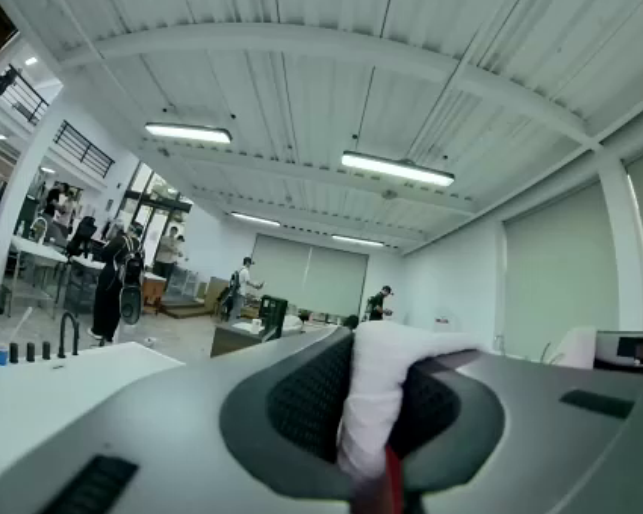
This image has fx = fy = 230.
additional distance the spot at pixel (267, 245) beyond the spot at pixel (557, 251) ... 328 cm.
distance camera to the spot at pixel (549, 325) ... 176 cm.
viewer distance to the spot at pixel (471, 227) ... 334 cm.
